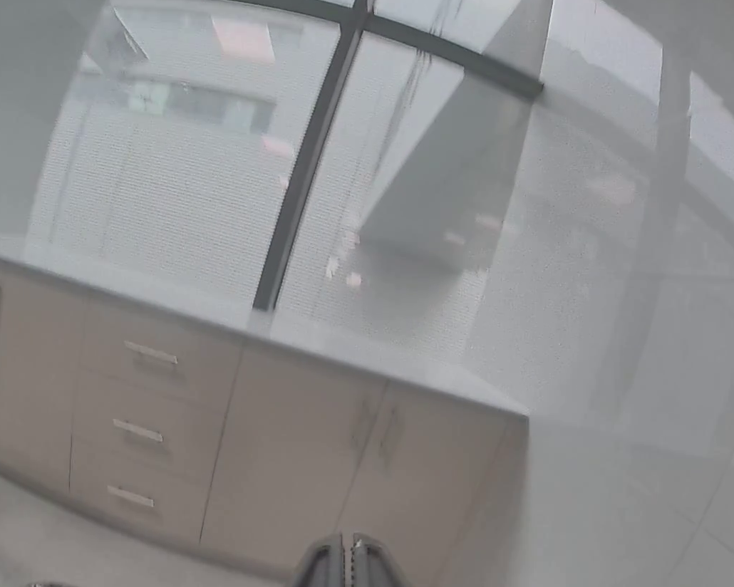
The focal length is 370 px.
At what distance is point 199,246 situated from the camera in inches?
53.19

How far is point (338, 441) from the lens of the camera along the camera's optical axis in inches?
35.73

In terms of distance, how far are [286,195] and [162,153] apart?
0.560 meters

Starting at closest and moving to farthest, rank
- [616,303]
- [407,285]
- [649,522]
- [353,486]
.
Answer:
[649,522] < [616,303] < [353,486] < [407,285]

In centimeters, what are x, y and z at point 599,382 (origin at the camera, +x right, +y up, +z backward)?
(53.2, -18.8, -75.0)

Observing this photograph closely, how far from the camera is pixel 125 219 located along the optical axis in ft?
4.316

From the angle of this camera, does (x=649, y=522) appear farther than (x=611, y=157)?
No

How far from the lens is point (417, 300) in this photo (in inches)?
55.99

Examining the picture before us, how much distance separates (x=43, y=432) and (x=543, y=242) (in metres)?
1.688

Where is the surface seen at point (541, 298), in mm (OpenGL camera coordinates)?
(535, -7, -1084)

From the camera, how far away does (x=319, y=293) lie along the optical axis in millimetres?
1375

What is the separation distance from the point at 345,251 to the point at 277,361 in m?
0.613

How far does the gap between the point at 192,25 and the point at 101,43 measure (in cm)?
44.2

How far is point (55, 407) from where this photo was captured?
0.811 meters

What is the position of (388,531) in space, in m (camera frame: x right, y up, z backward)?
(0.073, -0.680, -0.934)

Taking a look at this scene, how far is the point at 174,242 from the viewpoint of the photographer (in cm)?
134.1

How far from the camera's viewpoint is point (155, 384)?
0.848 meters

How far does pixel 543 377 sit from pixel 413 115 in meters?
1.065

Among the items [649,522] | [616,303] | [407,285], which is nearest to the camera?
[649,522]

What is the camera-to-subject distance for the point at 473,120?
1.429 meters

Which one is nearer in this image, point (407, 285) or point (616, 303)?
point (616, 303)

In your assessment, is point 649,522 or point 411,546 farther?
point 411,546

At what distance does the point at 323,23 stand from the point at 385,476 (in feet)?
5.447
